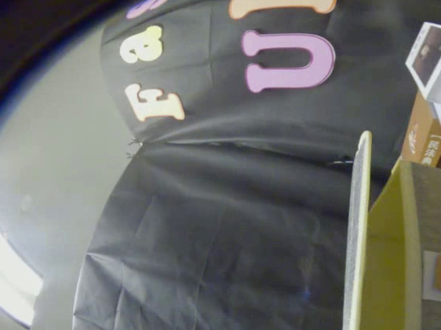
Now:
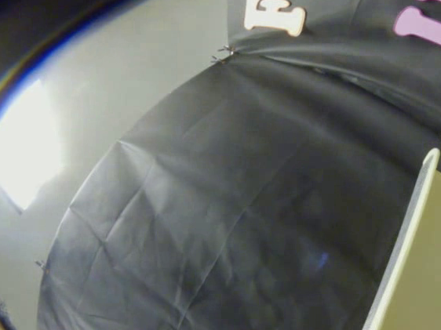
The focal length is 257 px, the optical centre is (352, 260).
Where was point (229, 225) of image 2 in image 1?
[194, 294]
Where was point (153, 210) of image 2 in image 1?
[138, 301]
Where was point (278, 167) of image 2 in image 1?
[211, 240]
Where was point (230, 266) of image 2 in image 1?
[206, 323]
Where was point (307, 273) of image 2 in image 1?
[259, 313]
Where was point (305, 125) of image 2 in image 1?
[218, 200]
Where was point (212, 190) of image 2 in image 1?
[173, 272]
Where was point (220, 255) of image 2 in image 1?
[196, 318]
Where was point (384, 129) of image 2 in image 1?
[277, 182]
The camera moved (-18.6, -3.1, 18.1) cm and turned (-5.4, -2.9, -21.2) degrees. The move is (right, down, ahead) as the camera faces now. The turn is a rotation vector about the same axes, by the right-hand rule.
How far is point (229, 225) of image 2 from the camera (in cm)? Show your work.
Match in image 1: (194, 294)
Lens distortion: too large to triangulate
Estimated depth ≈ 60.0 cm
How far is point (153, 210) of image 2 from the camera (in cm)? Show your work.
Match in image 1: (138, 301)
Lens distortion: too large to triangulate
Estimated depth ≈ 55.3 cm
